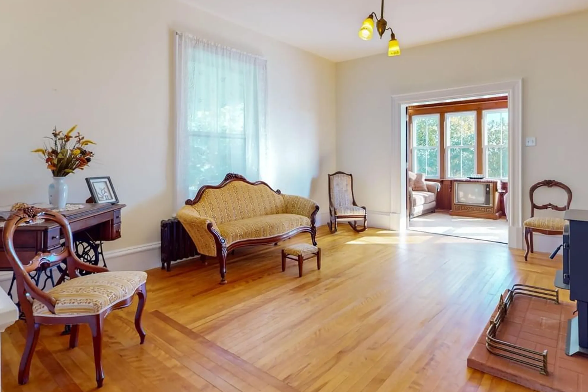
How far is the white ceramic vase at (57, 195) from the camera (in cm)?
256.1
